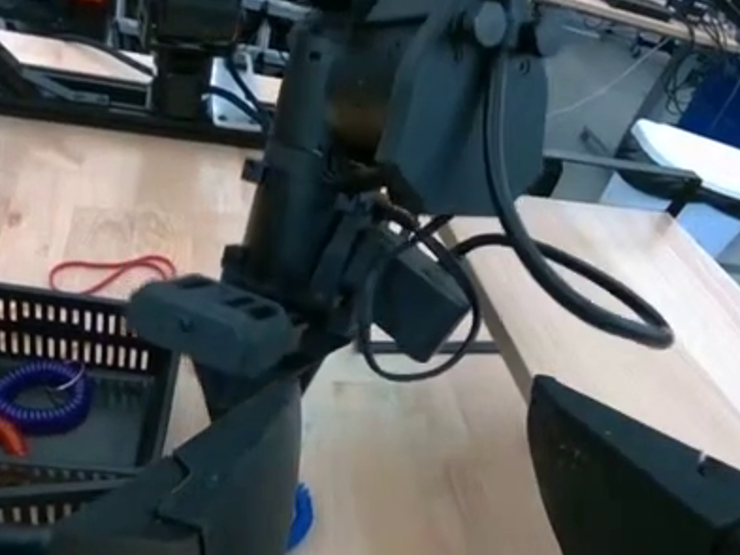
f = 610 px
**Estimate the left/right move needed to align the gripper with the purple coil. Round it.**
19 centimetres to the left

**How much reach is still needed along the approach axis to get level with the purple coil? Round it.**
Approximately 23 centimetres

